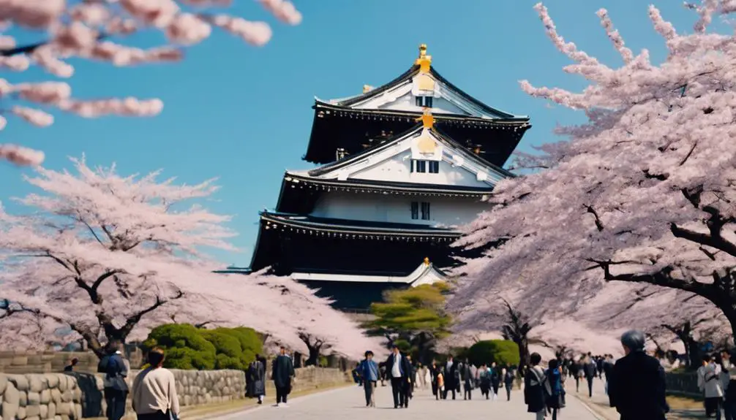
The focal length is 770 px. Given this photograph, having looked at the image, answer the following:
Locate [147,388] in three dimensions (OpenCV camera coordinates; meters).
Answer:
(-2.36, 1.92, 8.24)

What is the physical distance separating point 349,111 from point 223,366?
1032 inches

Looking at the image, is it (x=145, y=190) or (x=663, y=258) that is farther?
(x=145, y=190)

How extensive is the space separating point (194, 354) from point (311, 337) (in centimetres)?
1768

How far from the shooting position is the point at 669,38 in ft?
52.9

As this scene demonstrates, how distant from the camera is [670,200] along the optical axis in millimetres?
14398

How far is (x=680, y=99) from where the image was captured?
1494cm

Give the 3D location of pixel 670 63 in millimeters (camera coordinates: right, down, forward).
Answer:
(5989, -2911, 15258)

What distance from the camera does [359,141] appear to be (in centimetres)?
4984

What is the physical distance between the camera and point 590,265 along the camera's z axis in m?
18.3

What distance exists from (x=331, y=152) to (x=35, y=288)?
102 feet

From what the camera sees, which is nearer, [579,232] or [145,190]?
[579,232]

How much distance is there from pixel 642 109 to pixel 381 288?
27502 mm

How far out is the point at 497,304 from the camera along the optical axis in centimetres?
3447

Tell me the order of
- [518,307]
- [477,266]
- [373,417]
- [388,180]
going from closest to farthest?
1. [373,417]
2. [518,307]
3. [477,266]
4. [388,180]

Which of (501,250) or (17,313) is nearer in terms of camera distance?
(501,250)

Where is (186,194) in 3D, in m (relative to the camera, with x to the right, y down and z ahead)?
(-7.50, -0.64, 31.91)

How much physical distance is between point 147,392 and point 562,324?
36.1 meters

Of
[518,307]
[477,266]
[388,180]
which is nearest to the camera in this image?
[518,307]

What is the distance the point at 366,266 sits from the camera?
1639 inches

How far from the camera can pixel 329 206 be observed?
44688 millimetres

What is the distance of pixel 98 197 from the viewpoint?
24953mm

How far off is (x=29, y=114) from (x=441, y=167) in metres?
41.8
